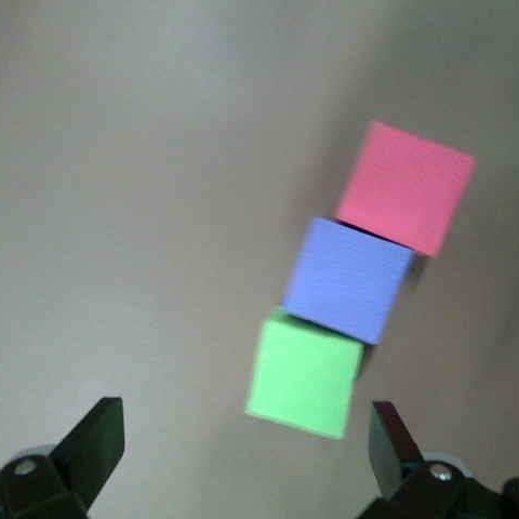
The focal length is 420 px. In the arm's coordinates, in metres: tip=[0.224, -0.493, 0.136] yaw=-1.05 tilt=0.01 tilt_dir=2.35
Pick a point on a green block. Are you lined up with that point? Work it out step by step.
Green block: at (306, 372)
Going straight down, the gripper lands at: (259, 351)
Offset right in the image ≈ 0.028 m
Offset up in the image ≈ -0.013 m
Image right, in the arm's axes = (cos(yaw), sin(yaw)) = (cos(-1.05), sin(-1.05)) = (0.498, -0.867)
Image up, in the arm's axes = (-sin(yaw), cos(yaw)) = (0.867, 0.498)
Move = offset right × image right + offset up × image up = 0.028 × (0.498, -0.867) + (-0.013) × (0.867, 0.498) = (0.003, -0.031) m
Goal = tip + move = (0.224, -0.493) + (0.003, -0.031) = (0.227, -0.524) m
Distance to move = √(0.003² + (-0.031)²) = 0.031 m
Lined up (within 0.02 m)? 0.031 ≥ 0.02, so no
